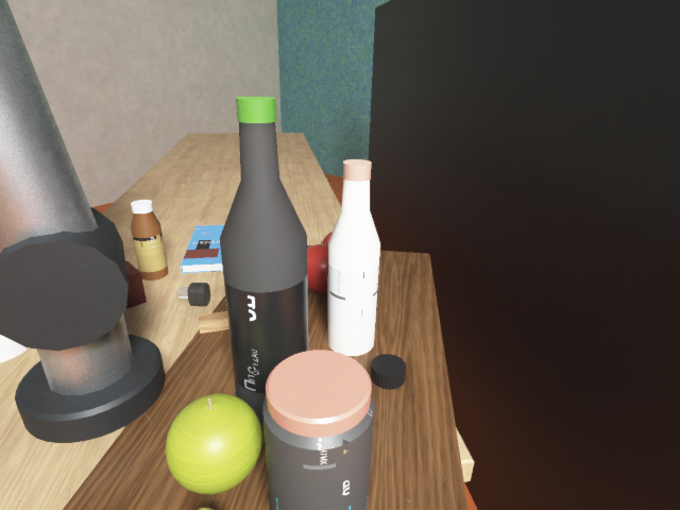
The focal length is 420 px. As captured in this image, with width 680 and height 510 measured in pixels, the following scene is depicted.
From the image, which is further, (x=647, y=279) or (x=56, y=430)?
(x=647, y=279)

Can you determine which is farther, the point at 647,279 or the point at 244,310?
the point at 647,279

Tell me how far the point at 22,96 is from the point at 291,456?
1.040ft

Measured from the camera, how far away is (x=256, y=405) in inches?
16.04

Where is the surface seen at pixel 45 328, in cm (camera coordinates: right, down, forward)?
(-24.3, 6.1, 34.8)

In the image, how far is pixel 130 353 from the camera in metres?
0.440

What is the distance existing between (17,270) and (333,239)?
28.4 centimetres

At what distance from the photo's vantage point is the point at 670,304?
0.565 metres

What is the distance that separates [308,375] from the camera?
28.6 centimetres

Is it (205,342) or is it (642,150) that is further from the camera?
(642,150)

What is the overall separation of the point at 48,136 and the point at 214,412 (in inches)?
9.93

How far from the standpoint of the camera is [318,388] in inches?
10.84

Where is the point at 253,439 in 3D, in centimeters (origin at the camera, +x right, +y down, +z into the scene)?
(-7.0, 14.8, 33.9)

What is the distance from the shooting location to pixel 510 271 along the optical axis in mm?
947

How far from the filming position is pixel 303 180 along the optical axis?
128.6 centimetres

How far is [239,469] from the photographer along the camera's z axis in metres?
0.328

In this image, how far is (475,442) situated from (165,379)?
3.197 ft
